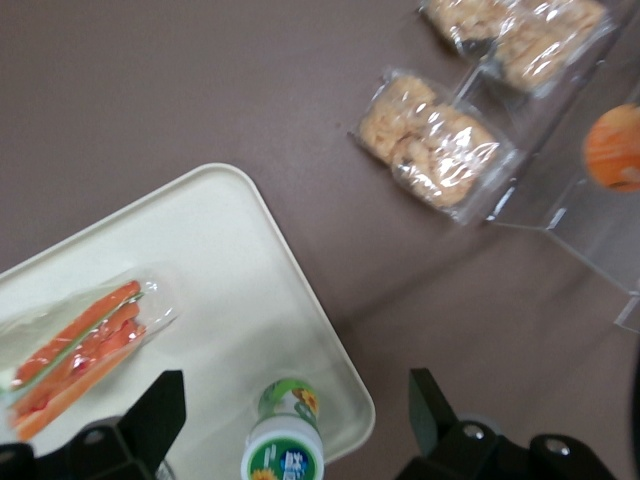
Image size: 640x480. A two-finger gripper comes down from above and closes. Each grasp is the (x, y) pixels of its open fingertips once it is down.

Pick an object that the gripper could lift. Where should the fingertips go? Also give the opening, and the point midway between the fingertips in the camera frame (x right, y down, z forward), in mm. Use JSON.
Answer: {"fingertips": [[388, 193], [464, 102]], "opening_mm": 90, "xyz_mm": [77, -71, 292]}

